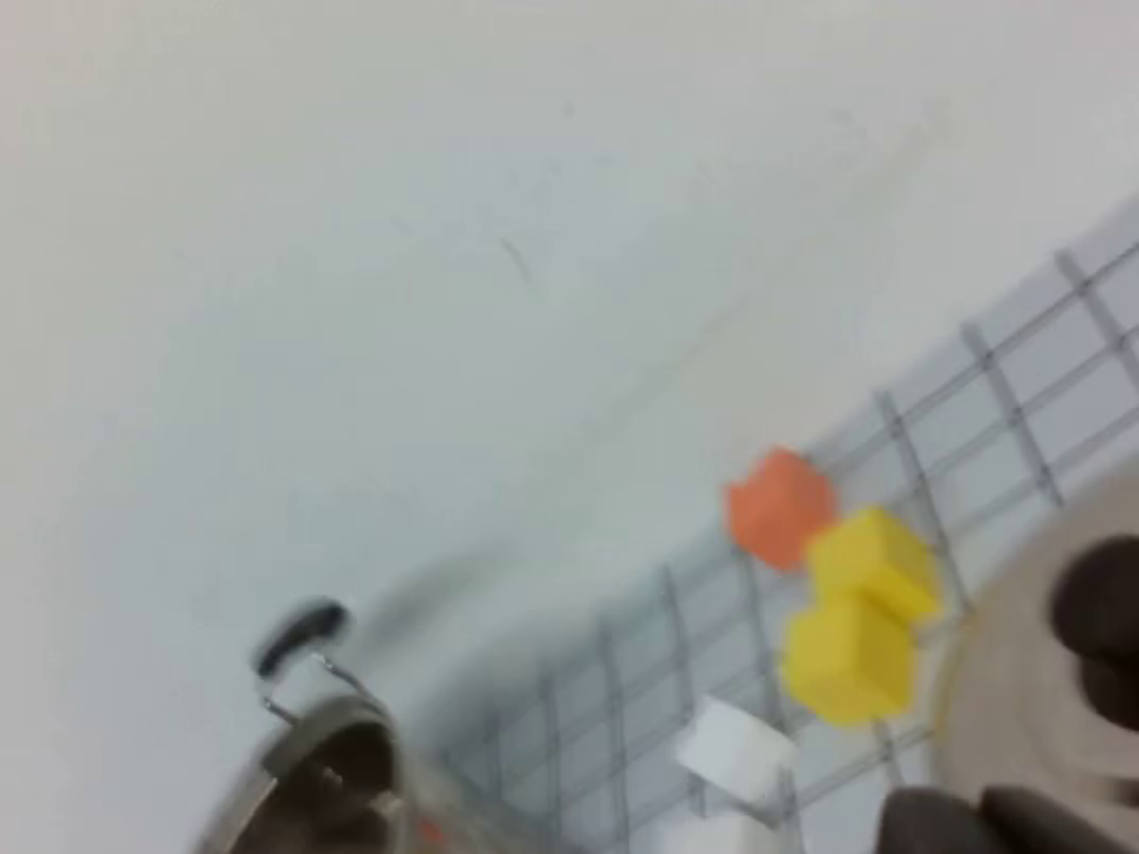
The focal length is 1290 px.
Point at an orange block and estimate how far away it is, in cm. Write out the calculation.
Position in the image: (783, 504)
Endpoints: (744, 549), (813, 470)
Apparent size = √((813 - 744)² + (549 - 470)²) = 105 px
Real size ≈ 4.9 cm
Depth = focal length × real size / apparent size = 1290 × 4.9 / 105 = 60.2 cm
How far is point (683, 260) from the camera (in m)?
0.591
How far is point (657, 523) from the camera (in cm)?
69.4
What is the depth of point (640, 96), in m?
0.541
